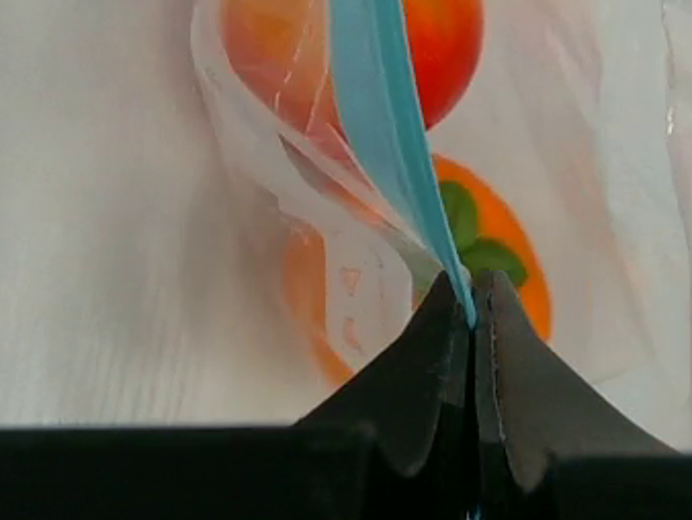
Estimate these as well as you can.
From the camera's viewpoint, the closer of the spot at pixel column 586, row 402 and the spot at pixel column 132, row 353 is the spot at pixel column 586, row 402.
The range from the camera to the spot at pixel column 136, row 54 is 24 cm.
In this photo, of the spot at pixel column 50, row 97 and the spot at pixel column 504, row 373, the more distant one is the spot at pixel column 50, row 97.
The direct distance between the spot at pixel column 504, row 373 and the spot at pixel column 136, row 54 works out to 18 cm.
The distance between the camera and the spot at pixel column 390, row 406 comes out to 9 cm.
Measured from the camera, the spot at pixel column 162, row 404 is 24 cm away.
